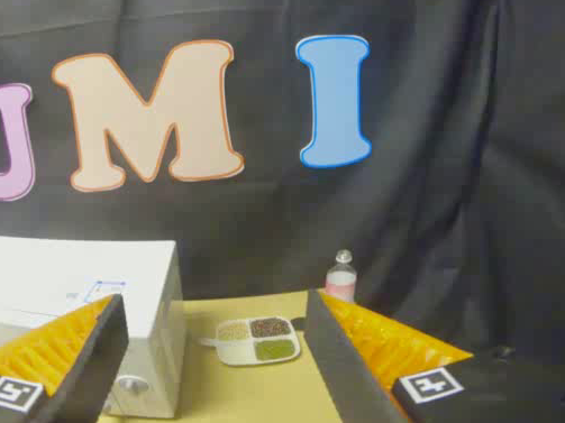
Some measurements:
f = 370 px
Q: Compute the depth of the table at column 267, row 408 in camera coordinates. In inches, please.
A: The camera is 20.0 in from the table at column 267, row 408.
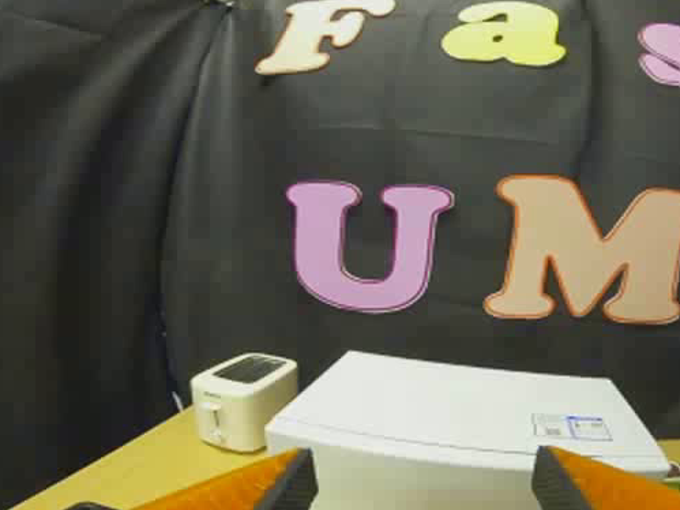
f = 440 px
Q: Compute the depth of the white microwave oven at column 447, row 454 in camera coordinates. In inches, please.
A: The camera is 14.2 in from the white microwave oven at column 447, row 454.
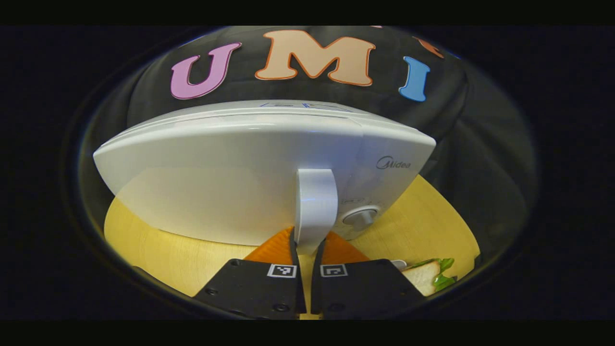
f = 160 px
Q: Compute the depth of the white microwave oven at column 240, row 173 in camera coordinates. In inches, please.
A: The camera is 3.7 in from the white microwave oven at column 240, row 173.
